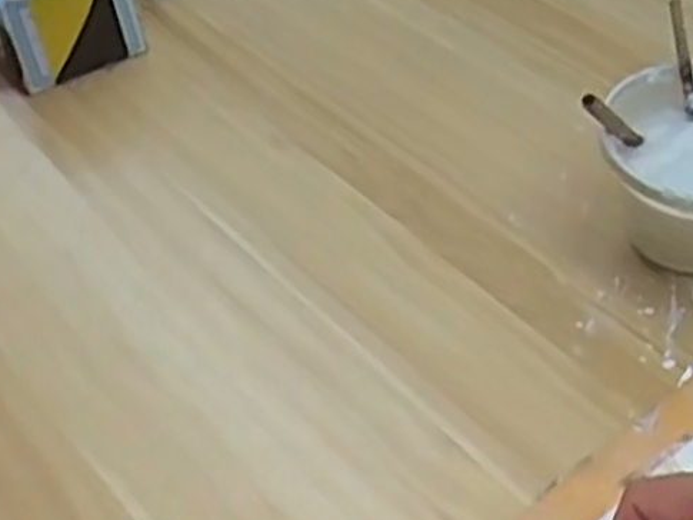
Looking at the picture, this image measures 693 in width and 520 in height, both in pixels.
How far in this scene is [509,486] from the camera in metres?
0.486

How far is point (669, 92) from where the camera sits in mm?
561

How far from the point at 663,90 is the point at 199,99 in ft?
0.998

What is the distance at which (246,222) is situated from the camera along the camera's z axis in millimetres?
618

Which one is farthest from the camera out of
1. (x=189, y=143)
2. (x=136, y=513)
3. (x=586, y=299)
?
(x=189, y=143)

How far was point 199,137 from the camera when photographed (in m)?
0.670

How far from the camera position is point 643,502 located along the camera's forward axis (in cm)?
42.2

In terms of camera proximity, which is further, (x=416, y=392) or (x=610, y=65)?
(x=610, y=65)

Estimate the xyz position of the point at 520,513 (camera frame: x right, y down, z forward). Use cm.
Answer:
(7.9, 11.4, 47.4)

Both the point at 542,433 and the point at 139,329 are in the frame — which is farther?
the point at 139,329

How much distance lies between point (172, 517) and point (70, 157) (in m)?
0.266

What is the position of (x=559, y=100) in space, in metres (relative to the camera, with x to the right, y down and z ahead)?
(0.139, -0.104, 0.675)

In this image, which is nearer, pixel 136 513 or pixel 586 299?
pixel 136 513

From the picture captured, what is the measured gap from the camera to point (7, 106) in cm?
70.9

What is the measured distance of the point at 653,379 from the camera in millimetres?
516

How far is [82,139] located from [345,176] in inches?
6.76

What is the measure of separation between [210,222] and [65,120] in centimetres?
14.4

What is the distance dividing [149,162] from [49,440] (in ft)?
0.640

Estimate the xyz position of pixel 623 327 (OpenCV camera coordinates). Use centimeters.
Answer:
(14.5, 3.6, 54.3)

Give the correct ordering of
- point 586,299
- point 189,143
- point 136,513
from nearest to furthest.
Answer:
point 136,513, point 586,299, point 189,143

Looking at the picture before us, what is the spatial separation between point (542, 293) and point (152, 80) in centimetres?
31.1

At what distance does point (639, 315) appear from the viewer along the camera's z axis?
1.795 feet

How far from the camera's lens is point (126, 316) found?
0.576 m
